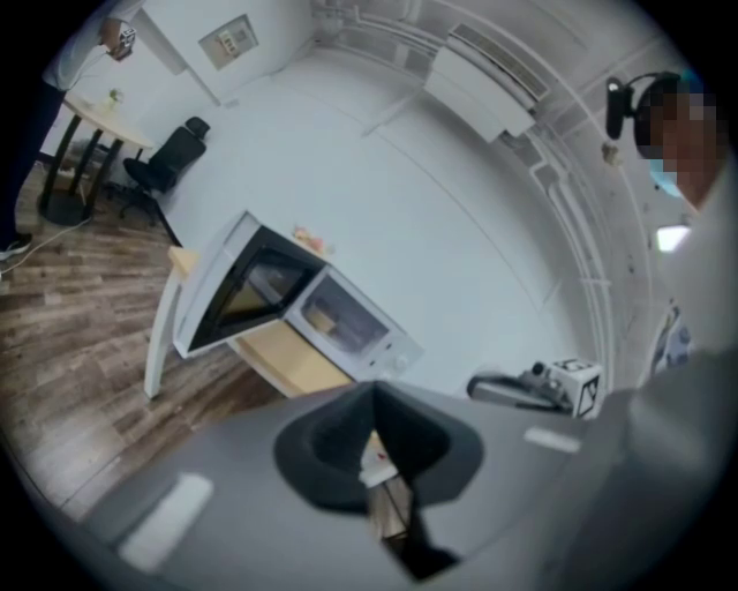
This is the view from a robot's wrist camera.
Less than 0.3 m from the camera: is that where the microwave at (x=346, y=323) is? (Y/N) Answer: N
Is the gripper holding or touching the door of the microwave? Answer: No, the gripper is not in contact with the microwave door.
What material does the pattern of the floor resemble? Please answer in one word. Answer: Wood
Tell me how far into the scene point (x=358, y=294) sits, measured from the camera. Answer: 0.5 m
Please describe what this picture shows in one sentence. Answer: A fisheye view of a white-walled room shows a microwave with its door open on a light wooden table, a black office chair, a small round-edged table, and people standing at the sides.
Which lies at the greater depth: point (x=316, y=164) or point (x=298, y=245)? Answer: point (x=316, y=164)
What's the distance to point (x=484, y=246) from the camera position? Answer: 1.4 m
